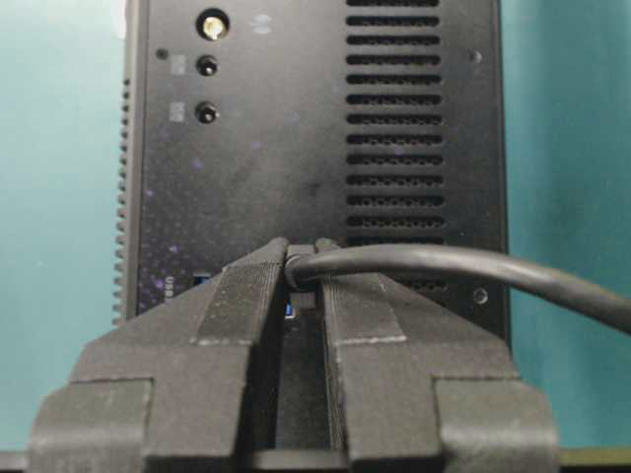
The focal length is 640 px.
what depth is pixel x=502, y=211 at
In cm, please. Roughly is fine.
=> Pixel x=502, y=211 sits about 18 cm away.
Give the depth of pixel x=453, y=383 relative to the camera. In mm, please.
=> Somewhere near 81 mm.
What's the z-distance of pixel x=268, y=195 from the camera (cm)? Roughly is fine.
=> About 18 cm.
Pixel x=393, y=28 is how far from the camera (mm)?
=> Roughly 180 mm.
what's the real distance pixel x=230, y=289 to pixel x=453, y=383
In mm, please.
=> About 51 mm apart.
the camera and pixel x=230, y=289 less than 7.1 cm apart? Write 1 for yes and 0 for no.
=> 0
